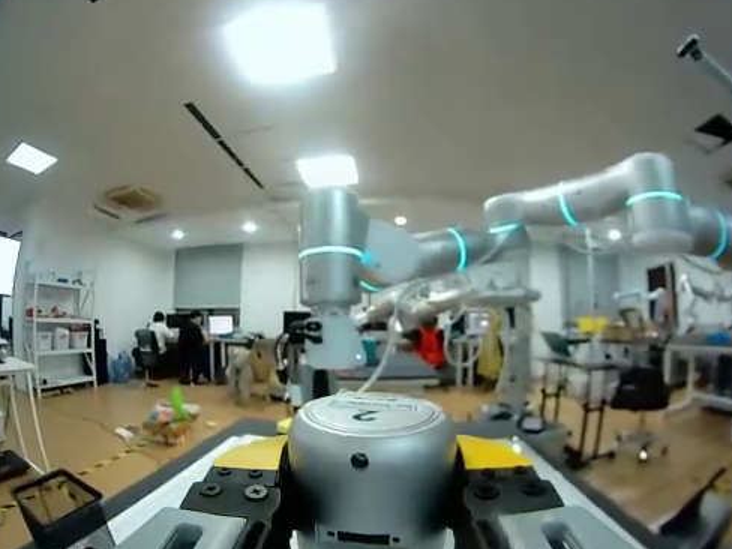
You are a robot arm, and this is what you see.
The point at (408, 345) to the point at (323, 162), how far?
Options: 2.80 meters | 1.30 meters | 0.28 meters | 0.61 meters
-> 2.80 meters
What is the distance between the camera and the point at (482, 74)?
Options: 0.22 meters | 1.79 meters | 0.45 meters | 0.90 meters
-> 1.79 meters
Relative to the camera, is the point at (323, 162) nearer than the point at (587, 122)?
Options: Yes | No
-> No
